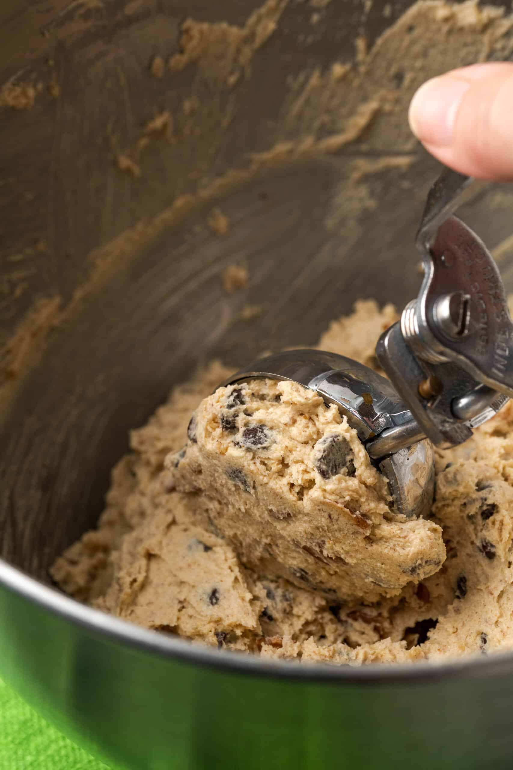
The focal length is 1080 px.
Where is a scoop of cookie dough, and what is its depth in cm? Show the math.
Location: (299, 493)
Edges: (195, 412), (419, 580)
Size in pixels = √((419 - 195)² + (580 - 412)²) = 280 px
Real size ≈ 5.8 cm
Distance from the camera = focal length × real size / size in pixels = 1080 × 5.8 / 280 = 22.4 cm
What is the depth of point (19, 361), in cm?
27.4
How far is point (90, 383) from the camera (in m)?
0.29
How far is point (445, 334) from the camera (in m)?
0.20
